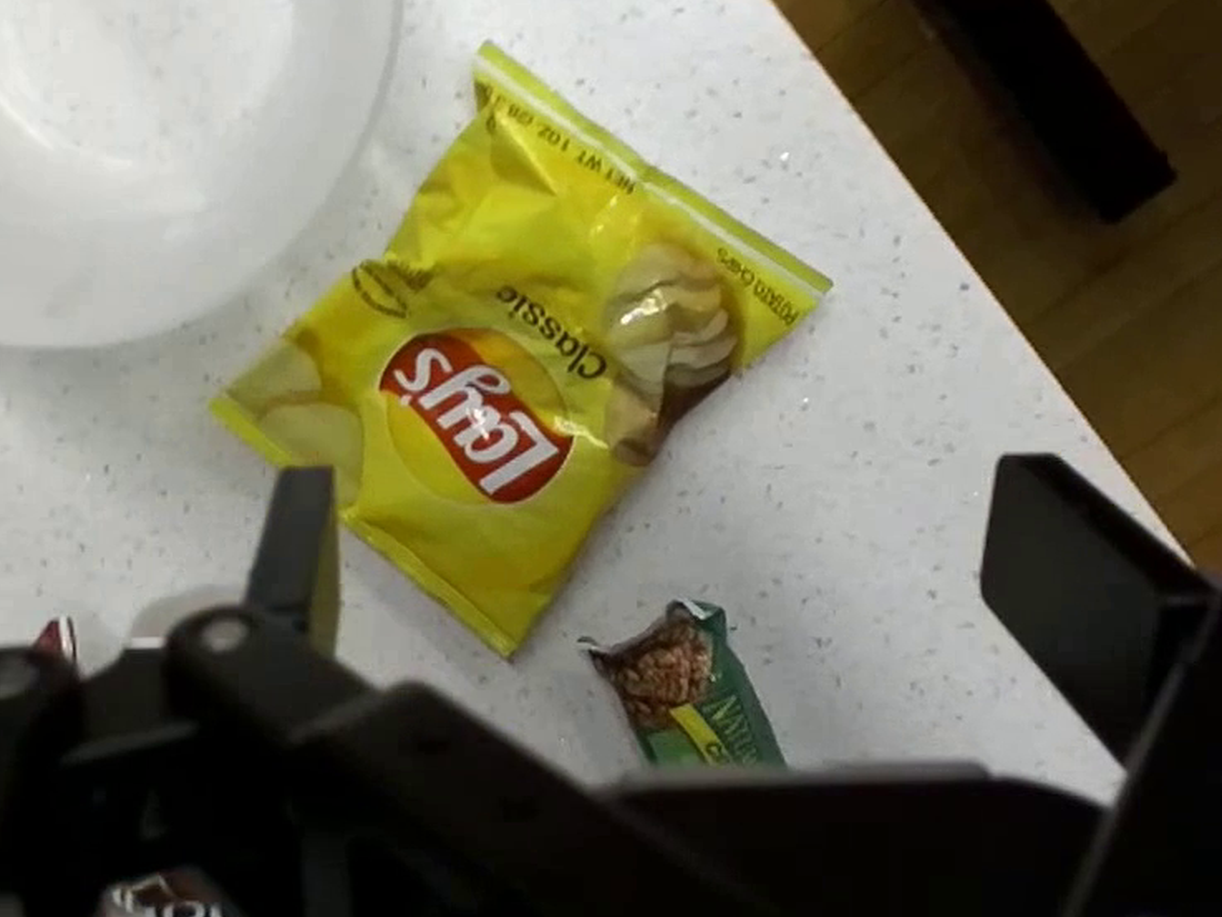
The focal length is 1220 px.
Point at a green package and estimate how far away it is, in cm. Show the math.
Position in the image: (690, 693)
Edge pixels: (629, 726), (746, 675)
Span in the image = sqrt((746 - 629)**2 + (726 - 675)**2) = 128 px
Actual span ~ 4.3 cm
Depth = focal length * actual span / span in the image = 1220 * 4.3 / 128 = 41.0 cm
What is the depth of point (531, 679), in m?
0.436
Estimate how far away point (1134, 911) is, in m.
0.074
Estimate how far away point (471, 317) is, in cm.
38.7
